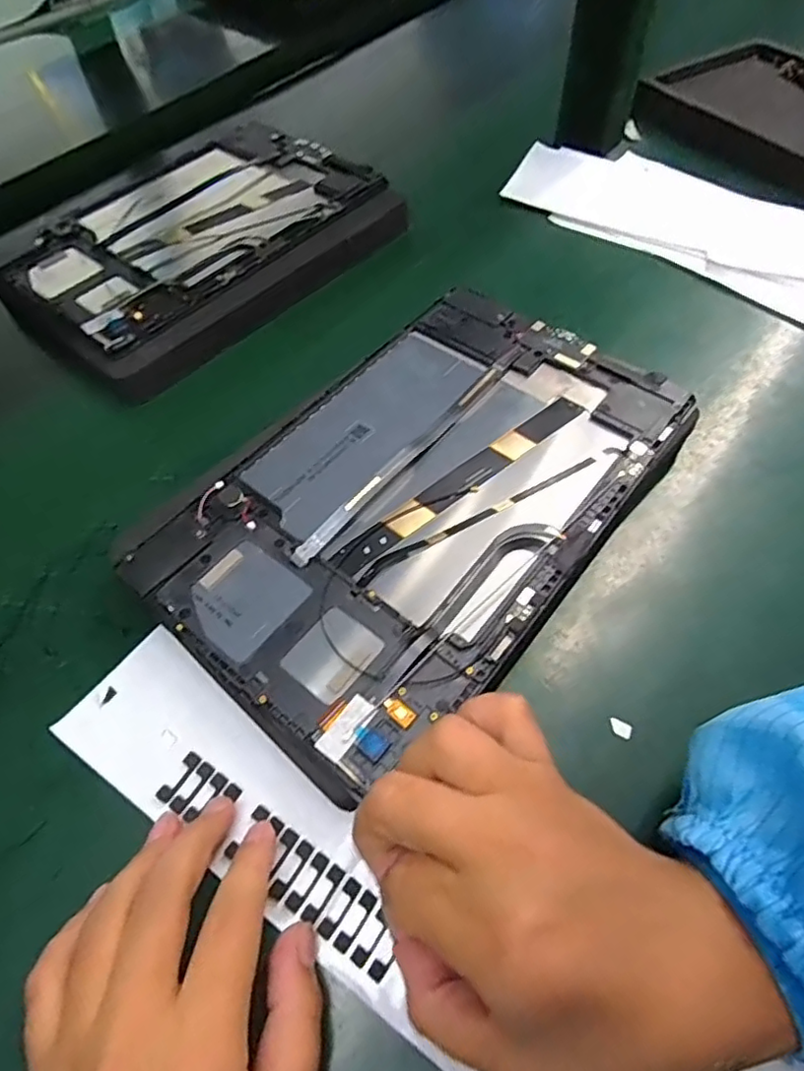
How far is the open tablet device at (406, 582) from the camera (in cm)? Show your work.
Edge pixels: (249, 716), (656, 372)
True size: about 24.7 cm
Size in pixels = sqrt((656 - 249)^2 + (716 - 372)^2) = 533 px
Focal length: about 600 px
Depth = focal length * true size / size in pixels = 600 * 24.7 / 533 = 27.8 cm
